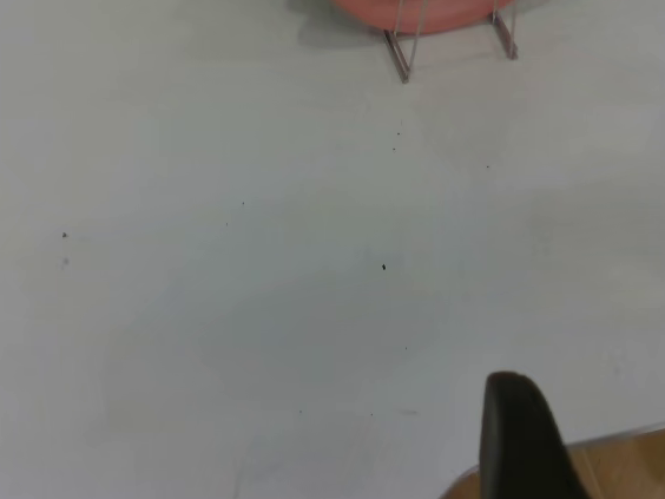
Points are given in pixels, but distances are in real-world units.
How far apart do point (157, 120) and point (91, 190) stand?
7.1 centimetres

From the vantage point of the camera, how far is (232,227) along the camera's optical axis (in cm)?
48.9

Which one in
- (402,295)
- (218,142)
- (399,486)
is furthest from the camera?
(218,142)

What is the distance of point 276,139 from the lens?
0.521m

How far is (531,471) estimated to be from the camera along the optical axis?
0.091 metres

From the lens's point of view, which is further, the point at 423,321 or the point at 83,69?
the point at 83,69

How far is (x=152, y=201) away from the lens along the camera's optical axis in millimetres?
502

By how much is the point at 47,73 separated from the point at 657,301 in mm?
462

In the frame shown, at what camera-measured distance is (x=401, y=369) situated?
1.431ft

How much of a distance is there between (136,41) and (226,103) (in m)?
0.096

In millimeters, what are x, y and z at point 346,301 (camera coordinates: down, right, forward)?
(33, 9, 459)

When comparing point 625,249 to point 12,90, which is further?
point 12,90

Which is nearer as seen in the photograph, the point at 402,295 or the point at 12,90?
the point at 402,295

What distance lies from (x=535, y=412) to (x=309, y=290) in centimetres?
36.0

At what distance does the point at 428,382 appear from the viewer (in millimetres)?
432

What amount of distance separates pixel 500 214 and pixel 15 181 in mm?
336

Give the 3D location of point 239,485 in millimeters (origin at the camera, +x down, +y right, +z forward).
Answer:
(134, -52, 410)

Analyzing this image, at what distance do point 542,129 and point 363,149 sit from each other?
5.03 inches

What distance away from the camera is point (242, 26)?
57.3 cm

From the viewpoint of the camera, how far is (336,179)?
0.503m

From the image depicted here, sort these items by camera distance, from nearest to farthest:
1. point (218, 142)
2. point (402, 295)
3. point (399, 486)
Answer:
point (399, 486) < point (402, 295) < point (218, 142)

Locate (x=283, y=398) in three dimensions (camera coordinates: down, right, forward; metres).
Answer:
(0.089, -0.029, 0.432)

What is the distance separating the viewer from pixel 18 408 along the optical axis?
1.434 ft
